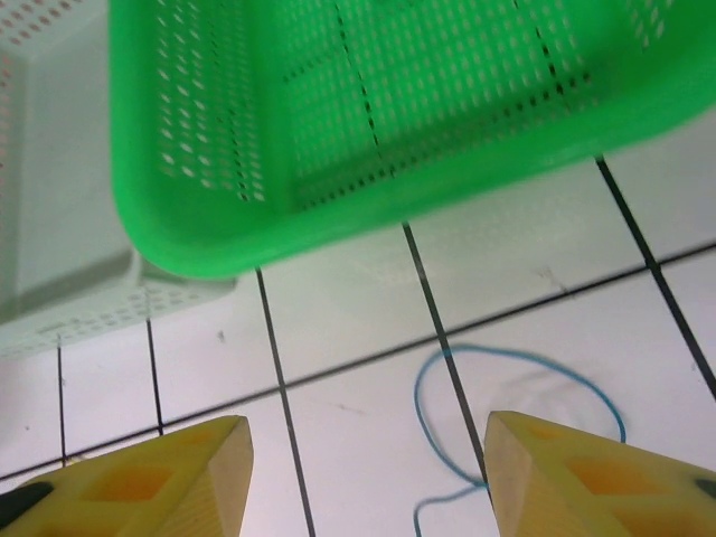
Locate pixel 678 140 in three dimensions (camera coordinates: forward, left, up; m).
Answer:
(0.198, -0.145, 0.060)

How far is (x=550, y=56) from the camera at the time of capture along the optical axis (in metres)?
0.225

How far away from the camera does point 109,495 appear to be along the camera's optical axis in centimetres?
6.8

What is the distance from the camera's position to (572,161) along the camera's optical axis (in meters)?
0.127

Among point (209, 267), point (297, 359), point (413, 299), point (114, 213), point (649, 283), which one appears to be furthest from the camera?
point (114, 213)

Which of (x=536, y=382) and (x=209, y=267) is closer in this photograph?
(x=209, y=267)

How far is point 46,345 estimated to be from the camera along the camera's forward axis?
32.8 cm

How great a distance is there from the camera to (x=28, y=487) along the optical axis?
0.065 meters

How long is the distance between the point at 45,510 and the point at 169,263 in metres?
0.134

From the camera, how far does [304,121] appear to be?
28.5 centimetres

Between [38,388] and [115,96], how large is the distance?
0.865ft

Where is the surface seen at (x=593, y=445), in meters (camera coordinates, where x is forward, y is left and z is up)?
(0.073, -0.039, -0.029)

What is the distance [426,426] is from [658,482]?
0.165 metres

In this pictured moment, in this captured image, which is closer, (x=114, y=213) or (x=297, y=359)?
(x=297, y=359)

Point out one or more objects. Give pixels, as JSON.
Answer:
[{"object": "blue cable", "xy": [416, 408]}]

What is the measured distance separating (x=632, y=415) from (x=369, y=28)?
25.9 centimetres

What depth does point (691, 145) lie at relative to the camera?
0.196 m

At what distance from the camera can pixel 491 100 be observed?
0.235 meters
